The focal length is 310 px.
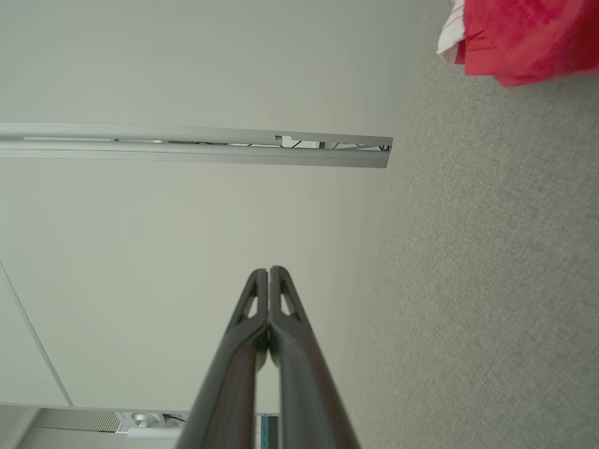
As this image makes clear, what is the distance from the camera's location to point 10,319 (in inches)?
30.77

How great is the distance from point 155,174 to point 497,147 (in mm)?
672

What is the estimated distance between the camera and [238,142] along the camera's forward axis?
2.252 feet

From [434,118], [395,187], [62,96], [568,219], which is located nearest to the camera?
[568,219]

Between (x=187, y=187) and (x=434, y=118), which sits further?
(x=187, y=187)

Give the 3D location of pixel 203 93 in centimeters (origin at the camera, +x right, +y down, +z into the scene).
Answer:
(-20.1, -27.2, 64.2)

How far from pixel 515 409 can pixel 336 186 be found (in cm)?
60.3

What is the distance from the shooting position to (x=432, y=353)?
0.24 m

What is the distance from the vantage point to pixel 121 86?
2.038 feet

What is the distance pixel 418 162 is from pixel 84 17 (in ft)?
2.22

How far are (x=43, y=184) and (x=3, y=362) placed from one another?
66.8 cm

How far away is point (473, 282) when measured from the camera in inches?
8.18

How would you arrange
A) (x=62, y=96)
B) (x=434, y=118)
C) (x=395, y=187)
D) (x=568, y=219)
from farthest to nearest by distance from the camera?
(x=62, y=96), (x=395, y=187), (x=434, y=118), (x=568, y=219)

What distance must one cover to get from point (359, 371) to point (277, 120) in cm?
51.2

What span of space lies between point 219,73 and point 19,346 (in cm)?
99.5

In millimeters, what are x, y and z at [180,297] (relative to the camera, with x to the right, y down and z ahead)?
(-332, 201, 817)

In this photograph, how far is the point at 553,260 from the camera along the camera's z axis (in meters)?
0.15

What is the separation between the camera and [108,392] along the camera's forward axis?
930 millimetres

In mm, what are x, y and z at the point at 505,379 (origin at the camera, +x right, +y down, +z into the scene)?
(115, 87, 176)

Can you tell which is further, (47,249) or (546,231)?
(47,249)

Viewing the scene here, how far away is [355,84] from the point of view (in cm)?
65.4

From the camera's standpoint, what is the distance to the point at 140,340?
857mm

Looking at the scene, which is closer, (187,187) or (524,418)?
(524,418)
